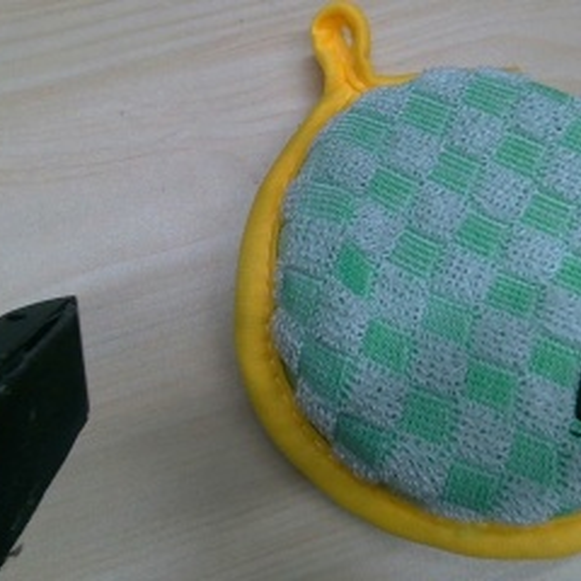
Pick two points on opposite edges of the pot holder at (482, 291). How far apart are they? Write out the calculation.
True span ≈ 11.2 cm
Edge pixels: (382, 525), (563, 92)
Span in pixels = √((563 - 382)² + (525 - 92)²) = 469 px
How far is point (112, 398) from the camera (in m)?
0.135
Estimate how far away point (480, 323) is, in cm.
11.3
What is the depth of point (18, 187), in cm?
14.6
